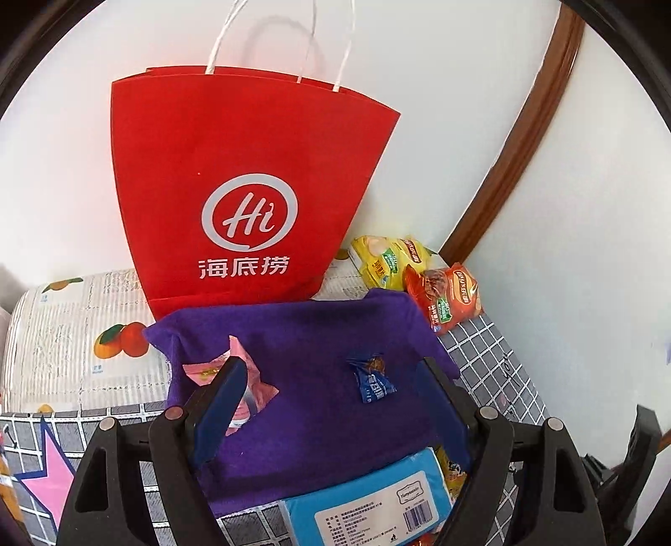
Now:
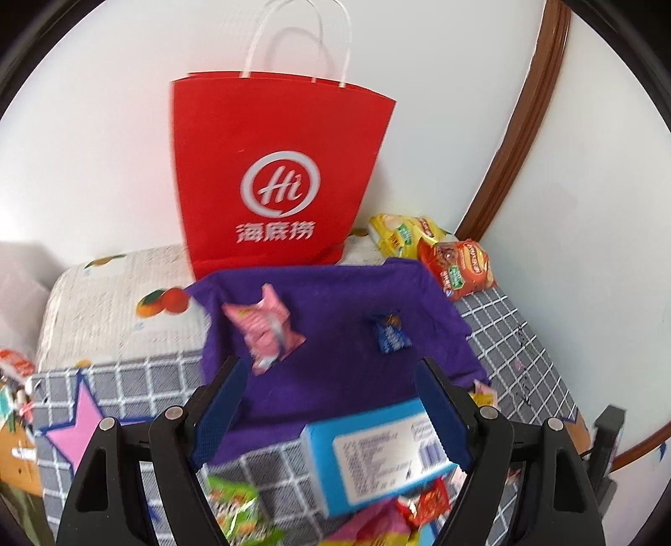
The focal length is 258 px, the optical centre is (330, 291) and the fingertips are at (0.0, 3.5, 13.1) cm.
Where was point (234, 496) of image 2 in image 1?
out of view
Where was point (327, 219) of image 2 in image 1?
[306, 252]
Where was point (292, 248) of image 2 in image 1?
[263, 284]
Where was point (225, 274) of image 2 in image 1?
[187, 313]
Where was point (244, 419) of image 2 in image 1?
[218, 483]
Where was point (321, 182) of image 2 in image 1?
[300, 211]
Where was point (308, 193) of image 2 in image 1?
[283, 224]
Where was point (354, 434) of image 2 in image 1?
[336, 507]
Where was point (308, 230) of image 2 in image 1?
[282, 264]
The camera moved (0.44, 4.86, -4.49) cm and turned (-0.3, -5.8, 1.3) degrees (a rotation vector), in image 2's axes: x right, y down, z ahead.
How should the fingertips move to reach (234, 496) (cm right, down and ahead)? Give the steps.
In image 1: out of view, so can't triangulate
Estimated depth ≈ 16.6 cm
Right of the camera ≈ -8.7 cm
Down from the camera ≈ 18.5 cm
Offset = (right, down, depth) − fingertips = (-8.7, 18.5, 16.6) − (0.0, 3.5, 13.1) = (-8.7, 15.0, 3.5) cm
Is that point where the fingertips would close? no
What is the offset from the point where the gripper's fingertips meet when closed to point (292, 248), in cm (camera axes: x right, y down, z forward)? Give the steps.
In image 1: (263, 284)
Lens distortion: small
Without the rotation = (263, 284) rotated by (0.3, 5.8, -1.3) degrees = (290, 284)
Parallax in y = 284 − 248 = 36 px
Pixels from centre = 284 − 291 = -7 px
Depth = (focal length × move down − pixels from centre × move ahead) / parallax = (258 × 4.86 − (-7) × (-4.49)) / 36 = (1253.88 − 31.43) / 36 = 1222.45 / 36 = 34.0 cm
Right of the camera ≈ -5.2 cm
Down from the camera ≈ -5.7 cm
Offset = (right, down, depth) − fingertips = (-5.2, -5.7, 34.0) − (0.0, 3.5, 13.1) = (-5.2, -9.2, 20.9) cm
Is that point where the fingertips would close? no
